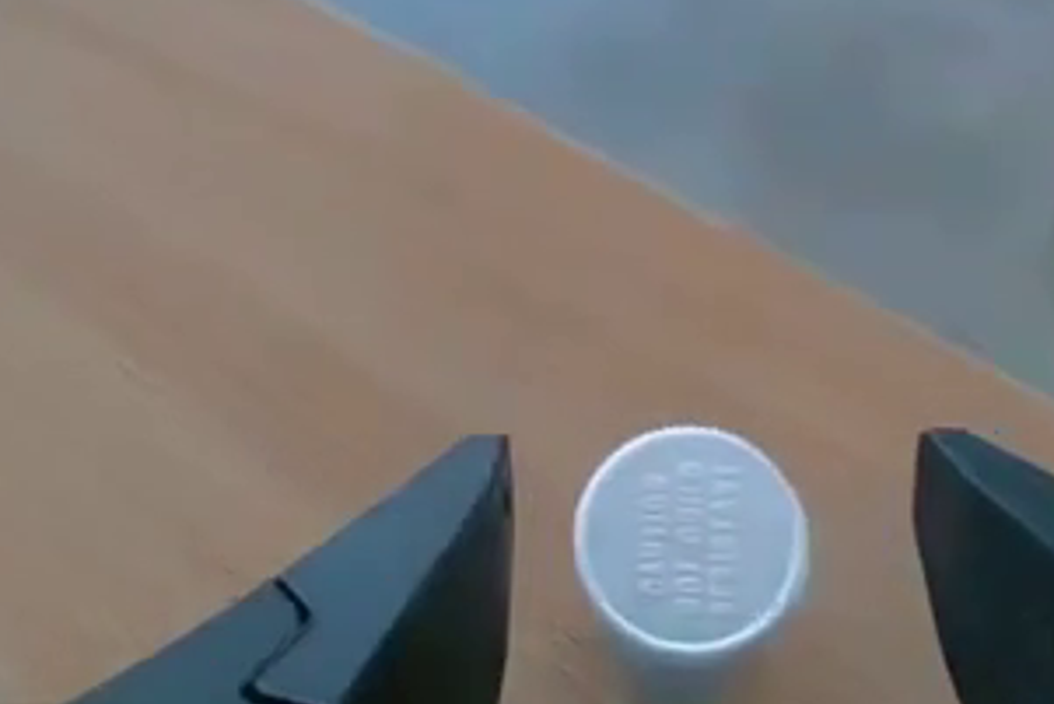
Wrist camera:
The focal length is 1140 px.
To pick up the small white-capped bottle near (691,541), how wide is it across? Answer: 2.6 cm
